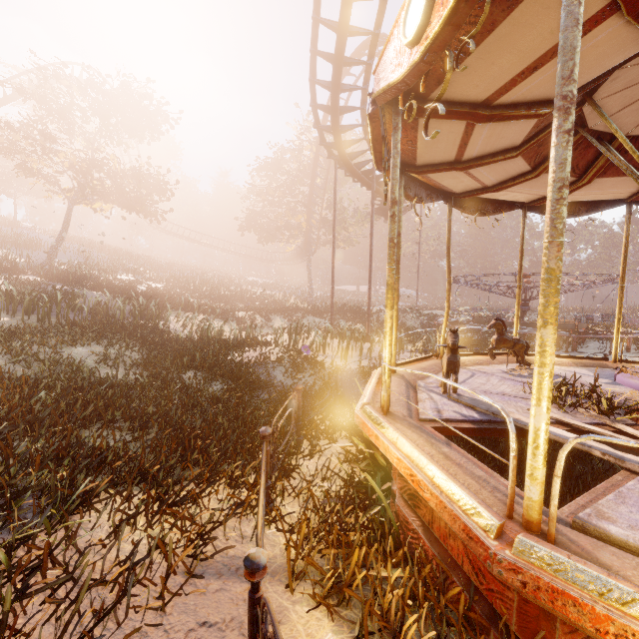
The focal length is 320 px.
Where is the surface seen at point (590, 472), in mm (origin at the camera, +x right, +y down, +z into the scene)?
(4461, 2522, 5258)

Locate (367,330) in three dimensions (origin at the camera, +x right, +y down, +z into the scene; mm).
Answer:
(2432, 577, 16047)

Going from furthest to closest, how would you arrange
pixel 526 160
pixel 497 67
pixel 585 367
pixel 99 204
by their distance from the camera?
pixel 99 204
pixel 585 367
pixel 526 160
pixel 497 67

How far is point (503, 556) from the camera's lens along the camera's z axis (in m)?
1.68

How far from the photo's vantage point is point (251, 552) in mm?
2113

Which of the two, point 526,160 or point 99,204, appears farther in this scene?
point 99,204

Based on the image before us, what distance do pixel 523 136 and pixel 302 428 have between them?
618 centimetres

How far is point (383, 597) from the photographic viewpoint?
2.71 m

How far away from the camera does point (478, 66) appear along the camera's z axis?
2832 mm

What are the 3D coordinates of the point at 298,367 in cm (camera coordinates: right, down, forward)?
(-67, 152, 1004)

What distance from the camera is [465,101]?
10.9 ft

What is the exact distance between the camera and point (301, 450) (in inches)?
249

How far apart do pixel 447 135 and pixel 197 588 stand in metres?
5.49

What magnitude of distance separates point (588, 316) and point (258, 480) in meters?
20.7

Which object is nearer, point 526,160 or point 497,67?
point 497,67

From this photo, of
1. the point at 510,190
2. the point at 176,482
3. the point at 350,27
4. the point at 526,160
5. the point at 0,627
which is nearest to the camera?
the point at 0,627

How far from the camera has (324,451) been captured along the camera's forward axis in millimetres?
6238

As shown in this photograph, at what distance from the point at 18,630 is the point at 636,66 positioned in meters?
7.14

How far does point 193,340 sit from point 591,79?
12.0 meters

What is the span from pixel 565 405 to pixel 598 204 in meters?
5.28

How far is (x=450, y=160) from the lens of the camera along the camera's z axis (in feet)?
15.6

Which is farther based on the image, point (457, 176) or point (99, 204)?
point (99, 204)

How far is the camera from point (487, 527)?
1.84m
